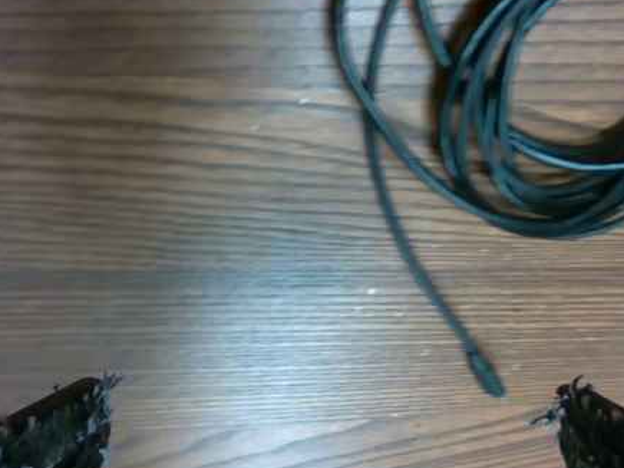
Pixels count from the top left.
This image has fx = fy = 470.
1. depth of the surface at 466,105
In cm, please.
17.0 centimetres
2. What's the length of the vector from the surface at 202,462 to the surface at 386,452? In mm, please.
99 millimetres
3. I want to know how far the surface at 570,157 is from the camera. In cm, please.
19.0 centimetres
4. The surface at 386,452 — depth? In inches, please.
10.0 inches
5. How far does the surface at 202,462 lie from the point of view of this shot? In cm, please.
24.0 centimetres
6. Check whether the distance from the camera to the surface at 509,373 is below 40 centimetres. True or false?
True
